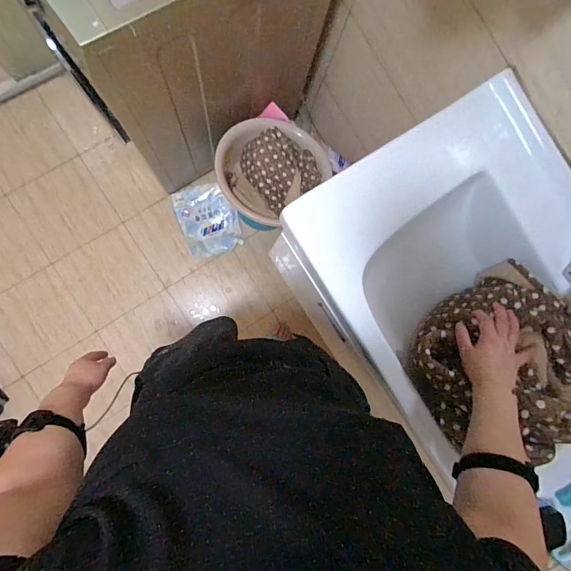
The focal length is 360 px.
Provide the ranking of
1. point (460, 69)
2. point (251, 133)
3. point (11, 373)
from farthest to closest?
point (11, 373), point (251, 133), point (460, 69)

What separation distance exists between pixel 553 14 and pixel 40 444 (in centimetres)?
94.9

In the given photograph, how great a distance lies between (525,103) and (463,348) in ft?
1.568

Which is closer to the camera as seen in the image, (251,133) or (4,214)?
(251,133)

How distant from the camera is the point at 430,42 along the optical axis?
804 mm

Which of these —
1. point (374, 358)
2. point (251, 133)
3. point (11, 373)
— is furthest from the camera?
point (11, 373)

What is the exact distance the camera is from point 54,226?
136.9 cm

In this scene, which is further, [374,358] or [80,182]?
[80,182]

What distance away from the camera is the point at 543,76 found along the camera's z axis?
2.082 feet

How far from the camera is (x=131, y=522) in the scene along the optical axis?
32.1 cm

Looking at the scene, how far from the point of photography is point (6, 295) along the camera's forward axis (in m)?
1.333

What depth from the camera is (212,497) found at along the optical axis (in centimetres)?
36.5

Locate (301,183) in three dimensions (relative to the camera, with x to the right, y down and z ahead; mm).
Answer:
(47, -302, 1067)

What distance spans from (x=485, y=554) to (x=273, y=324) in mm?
1157

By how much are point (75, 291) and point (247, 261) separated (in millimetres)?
662

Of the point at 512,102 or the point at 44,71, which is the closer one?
the point at 512,102

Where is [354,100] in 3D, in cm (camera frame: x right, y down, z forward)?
(22.3, -60.3, 117.0)

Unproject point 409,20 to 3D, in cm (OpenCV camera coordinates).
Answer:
(28.6, -60.9, 82.6)

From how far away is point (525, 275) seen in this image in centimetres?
69.7

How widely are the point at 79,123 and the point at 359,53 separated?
3.552ft

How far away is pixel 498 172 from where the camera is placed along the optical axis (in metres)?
0.693

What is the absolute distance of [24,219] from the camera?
1.355 metres

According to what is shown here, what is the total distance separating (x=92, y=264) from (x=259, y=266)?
638mm
